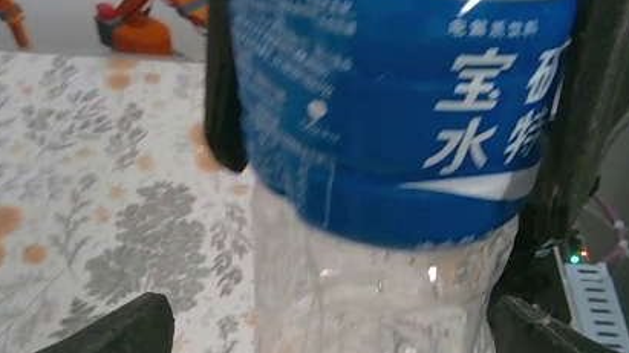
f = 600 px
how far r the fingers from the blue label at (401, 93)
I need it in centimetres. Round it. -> 7 centimeters
